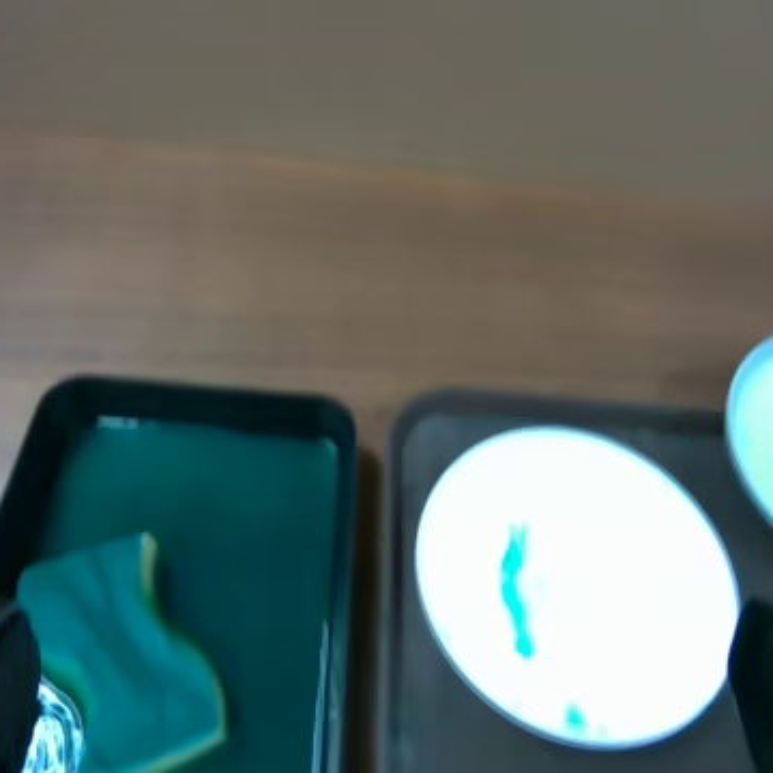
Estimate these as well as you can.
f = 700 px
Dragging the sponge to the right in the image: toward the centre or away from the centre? toward the centre
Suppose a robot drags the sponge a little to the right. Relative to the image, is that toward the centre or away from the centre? toward the centre
